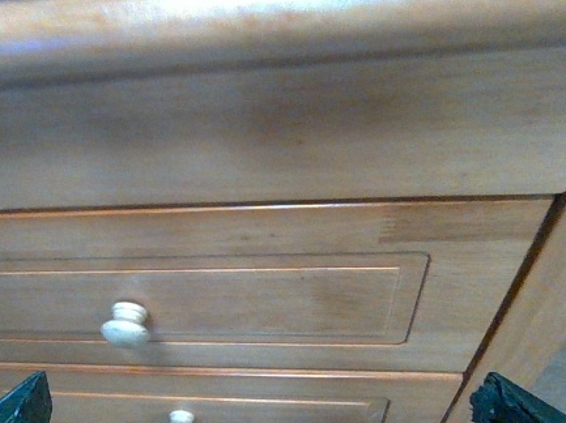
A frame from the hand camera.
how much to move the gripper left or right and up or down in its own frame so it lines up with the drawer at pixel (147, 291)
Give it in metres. 0.041 m to the left / 0.070 m down.
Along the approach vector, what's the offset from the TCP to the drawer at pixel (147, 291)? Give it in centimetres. 14.3 cm.
